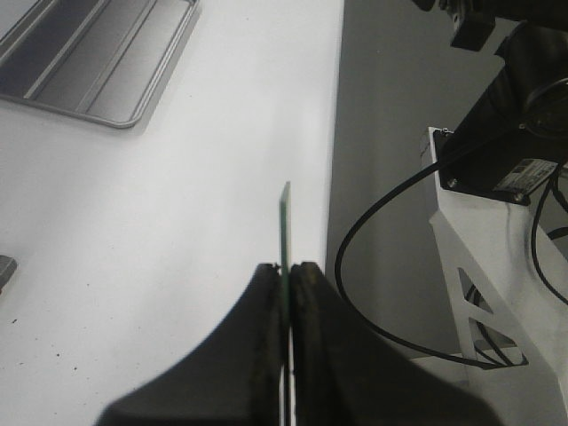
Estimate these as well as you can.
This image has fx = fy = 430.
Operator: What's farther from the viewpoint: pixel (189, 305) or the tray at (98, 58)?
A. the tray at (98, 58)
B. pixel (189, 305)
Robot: A.
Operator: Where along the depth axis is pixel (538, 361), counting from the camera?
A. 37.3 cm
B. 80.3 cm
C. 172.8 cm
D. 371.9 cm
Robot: A.
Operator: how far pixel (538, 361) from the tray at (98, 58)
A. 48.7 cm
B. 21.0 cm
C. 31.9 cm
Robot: A.
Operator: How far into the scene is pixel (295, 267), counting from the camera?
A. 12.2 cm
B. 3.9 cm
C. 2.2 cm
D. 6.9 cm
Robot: A.
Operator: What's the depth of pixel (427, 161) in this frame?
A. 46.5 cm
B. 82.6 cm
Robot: A.
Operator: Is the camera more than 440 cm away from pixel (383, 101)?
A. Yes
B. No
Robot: B.
